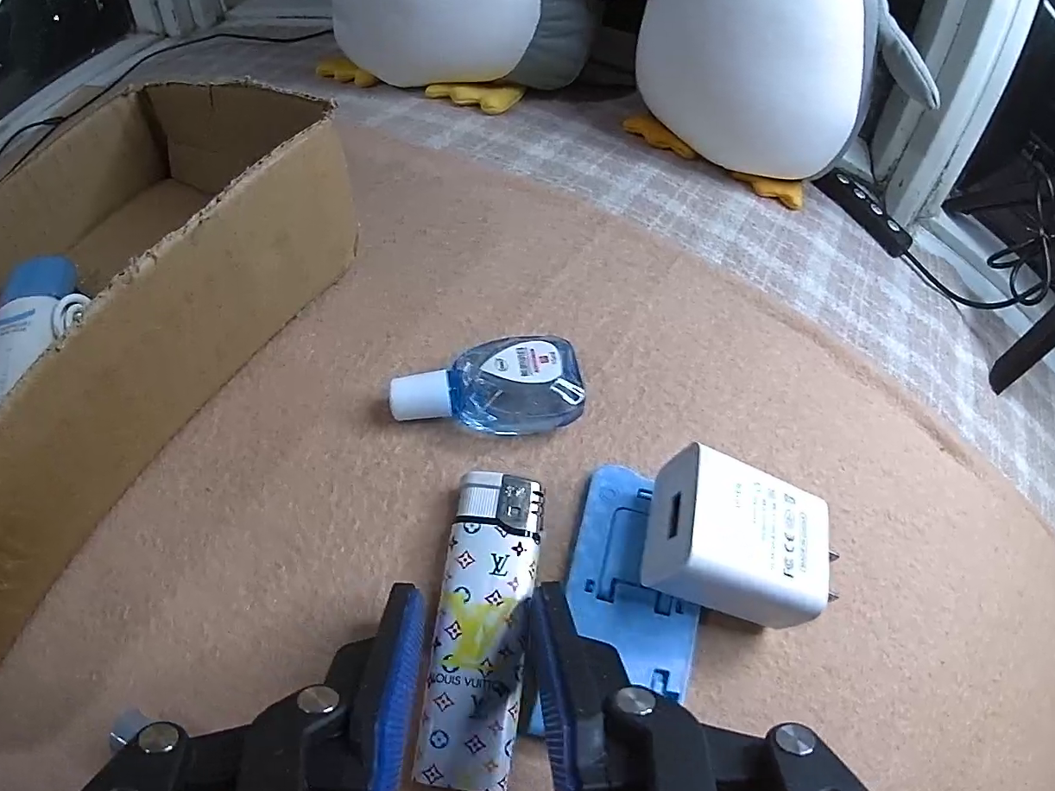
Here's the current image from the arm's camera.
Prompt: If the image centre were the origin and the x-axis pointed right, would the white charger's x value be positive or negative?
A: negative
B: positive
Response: B

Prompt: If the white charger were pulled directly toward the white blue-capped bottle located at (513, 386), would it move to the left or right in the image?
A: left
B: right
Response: A

